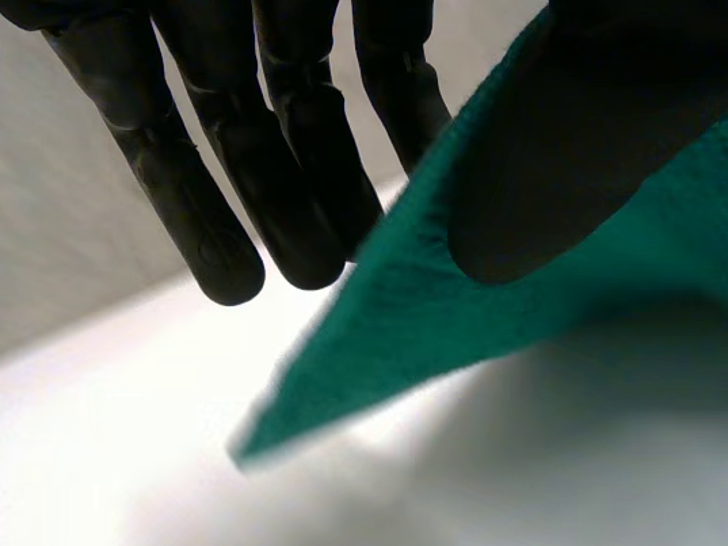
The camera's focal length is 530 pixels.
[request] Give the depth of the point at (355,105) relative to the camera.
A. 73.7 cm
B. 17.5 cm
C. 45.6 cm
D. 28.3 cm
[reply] A
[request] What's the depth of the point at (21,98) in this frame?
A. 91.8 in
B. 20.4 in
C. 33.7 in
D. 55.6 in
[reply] B
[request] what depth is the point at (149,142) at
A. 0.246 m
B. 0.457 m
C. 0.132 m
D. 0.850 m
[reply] C
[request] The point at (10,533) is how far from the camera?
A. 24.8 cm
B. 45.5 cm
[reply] A
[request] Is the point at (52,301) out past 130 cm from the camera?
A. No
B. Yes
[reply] A
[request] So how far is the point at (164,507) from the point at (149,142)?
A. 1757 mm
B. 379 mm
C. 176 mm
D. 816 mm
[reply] C
